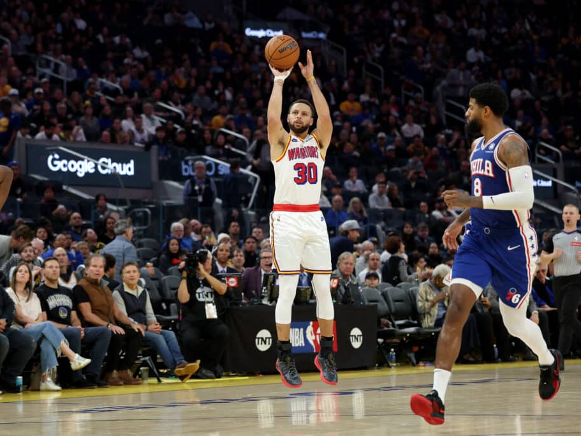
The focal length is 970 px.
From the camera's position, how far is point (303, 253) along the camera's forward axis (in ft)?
29.3

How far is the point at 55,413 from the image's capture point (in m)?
8.72

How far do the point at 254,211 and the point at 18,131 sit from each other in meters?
4.68

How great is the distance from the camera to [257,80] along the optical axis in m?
25.9

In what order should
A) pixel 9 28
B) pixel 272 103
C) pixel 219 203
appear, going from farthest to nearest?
pixel 9 28 → pixel 219 203 → pixel 272 103

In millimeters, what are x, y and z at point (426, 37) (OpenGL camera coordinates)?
(4414, 5844, -31651)

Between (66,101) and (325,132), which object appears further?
(66,101)

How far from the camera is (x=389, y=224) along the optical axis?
20115 mm

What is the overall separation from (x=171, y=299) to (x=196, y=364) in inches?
74.4

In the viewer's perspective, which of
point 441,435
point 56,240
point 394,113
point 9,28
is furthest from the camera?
point 394,113

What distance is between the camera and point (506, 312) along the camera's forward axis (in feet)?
24.0

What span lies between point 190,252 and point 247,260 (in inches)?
110

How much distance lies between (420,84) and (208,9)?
6930mm

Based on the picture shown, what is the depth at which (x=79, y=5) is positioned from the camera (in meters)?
25.2

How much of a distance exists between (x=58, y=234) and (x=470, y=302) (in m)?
9.39

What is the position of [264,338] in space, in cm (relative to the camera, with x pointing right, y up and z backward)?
(-35, -166, -1349)

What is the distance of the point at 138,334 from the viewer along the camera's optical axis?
12471 millimetres

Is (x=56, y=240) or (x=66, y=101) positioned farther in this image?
(x=66, y=101)

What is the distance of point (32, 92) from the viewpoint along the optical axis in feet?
65.9

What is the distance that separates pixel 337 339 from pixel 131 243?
11.2 ft

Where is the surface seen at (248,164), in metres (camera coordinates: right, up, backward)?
(-0.89, 1.13, -20.60)

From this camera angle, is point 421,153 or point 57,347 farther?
point 421,153

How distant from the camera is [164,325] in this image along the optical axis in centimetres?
1396
